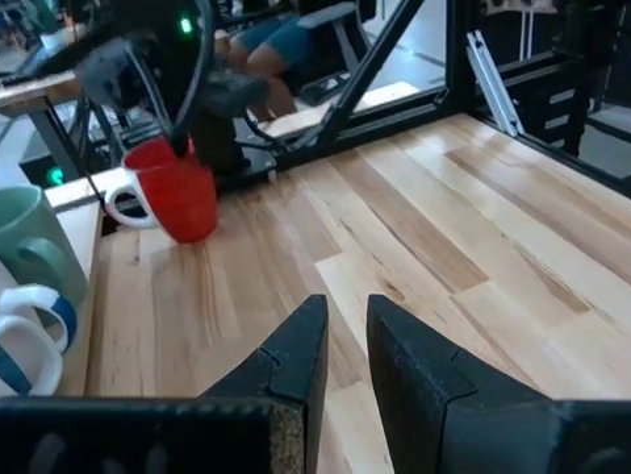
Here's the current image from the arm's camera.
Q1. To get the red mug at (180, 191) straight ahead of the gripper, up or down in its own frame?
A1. down

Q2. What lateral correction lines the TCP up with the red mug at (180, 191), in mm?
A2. left by 153 mm

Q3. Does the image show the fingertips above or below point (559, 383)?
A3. above

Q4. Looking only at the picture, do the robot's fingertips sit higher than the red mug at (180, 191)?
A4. no

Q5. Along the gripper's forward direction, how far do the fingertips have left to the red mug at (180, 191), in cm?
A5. about 34.8 cm

